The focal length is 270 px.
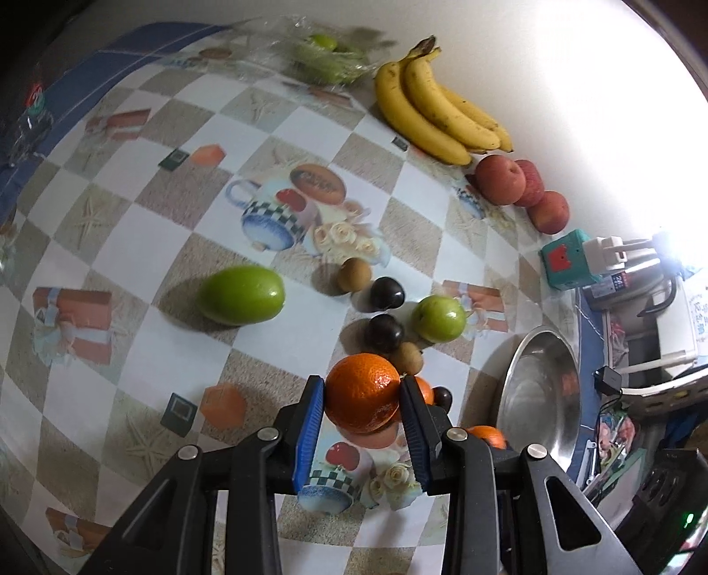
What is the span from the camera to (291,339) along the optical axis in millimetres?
182

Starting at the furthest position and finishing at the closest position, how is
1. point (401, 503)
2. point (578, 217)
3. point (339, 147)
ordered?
point (578, 217), point (339, 147), point (401, 503)

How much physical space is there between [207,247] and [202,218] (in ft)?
0.082

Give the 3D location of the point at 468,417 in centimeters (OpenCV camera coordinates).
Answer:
(10.5, 10.2, 23.1)

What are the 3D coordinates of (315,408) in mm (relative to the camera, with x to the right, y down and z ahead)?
(-16, 36, 97)

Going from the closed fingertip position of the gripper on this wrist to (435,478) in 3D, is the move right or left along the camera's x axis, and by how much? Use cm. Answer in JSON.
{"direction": "right", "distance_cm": 2.1}

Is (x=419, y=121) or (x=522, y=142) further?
(x=522, y=142)

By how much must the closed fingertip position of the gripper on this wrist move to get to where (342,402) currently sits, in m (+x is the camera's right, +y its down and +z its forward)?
(-0.007, 0.004, -0.019)

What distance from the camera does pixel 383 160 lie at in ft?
0.841

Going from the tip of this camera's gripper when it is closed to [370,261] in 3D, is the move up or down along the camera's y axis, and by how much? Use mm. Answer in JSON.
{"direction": "up", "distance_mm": 76}

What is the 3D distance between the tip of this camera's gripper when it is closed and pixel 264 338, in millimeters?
79

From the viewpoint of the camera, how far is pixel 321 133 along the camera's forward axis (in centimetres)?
23.3

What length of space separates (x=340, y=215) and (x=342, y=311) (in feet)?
0.276

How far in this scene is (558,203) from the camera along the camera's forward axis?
340 mm

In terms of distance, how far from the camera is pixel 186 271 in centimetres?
16.0

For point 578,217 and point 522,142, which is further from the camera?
point 578,217

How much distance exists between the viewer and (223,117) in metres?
0.191

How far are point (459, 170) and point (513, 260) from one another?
0.144 metres

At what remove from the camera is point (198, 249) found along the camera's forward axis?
0.167 m

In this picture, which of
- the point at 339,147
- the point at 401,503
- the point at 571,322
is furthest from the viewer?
the point at 571,322

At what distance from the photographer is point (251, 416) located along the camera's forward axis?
158 millimetres

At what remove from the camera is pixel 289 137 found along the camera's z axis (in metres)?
0.216

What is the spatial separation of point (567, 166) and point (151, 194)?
596 mm

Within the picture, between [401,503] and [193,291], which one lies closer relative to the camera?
[193,291]

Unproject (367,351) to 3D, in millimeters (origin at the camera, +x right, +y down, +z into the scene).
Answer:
(6, 30, 204)

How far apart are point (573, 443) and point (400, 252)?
37.3 centimetres

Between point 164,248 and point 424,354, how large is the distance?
223 millimetres
